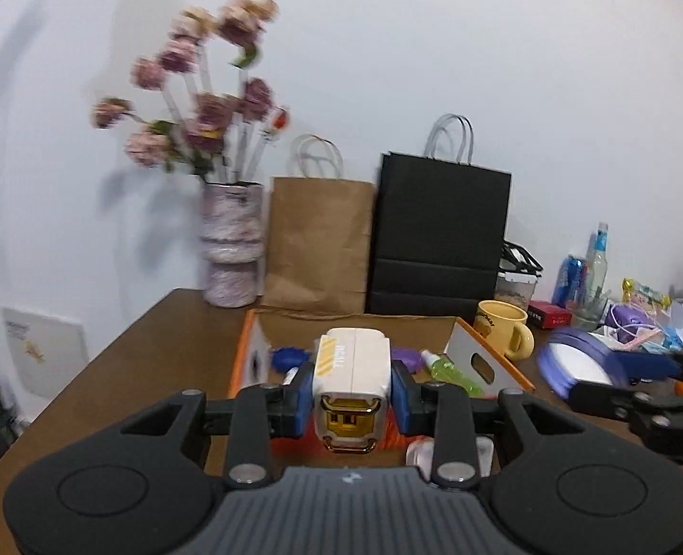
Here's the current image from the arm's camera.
**Question:** lid visible? Write 1 for yes and 0 for no.
**Answer:** 1

**Question:** Calculate the distance from point <360, 198> to the brown paper bag seen at <319, 244>. Use a full sentence.
**Answer:** From point <360, 198> to the brown paper bag seen at <319, 244> it is 12.0 cm.

**Question:** does the camera sit more than 100 cm from the brown table seen at <164, 345>
Write 1 for yes and 0 for no.
**Answer:** 0

**Question:** Tell me the distance between point <645, 320> and the black bag seen at <441, 239>. Reply in plain English.
**Answer:** Straight-line distance, point <645, 320> to the black bag seen at <441, 239>: 50.3 cm.

**Question:** How far away does point <272, 356> sit from the point where this was shot? Use a full sentence.
**Answer:** The z-distance from the camera to point <272, 356> is 49.3 cm.

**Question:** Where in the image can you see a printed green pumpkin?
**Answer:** I can't see the printed green pumpkin here.

